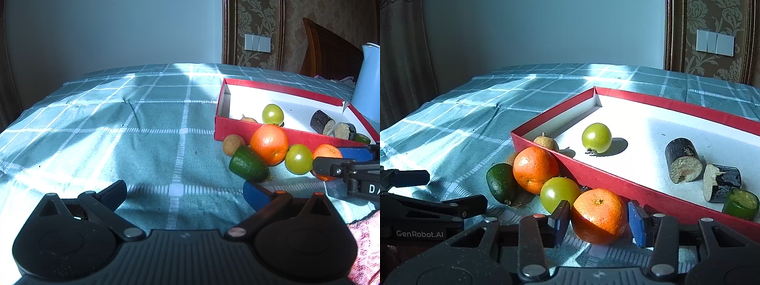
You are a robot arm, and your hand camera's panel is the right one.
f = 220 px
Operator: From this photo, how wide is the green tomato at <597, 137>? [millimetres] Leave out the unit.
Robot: 34
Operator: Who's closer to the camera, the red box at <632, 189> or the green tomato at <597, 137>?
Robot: red box
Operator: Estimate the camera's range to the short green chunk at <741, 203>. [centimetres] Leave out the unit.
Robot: 14.3
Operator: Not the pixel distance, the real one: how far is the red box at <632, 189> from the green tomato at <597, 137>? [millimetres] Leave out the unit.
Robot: 87
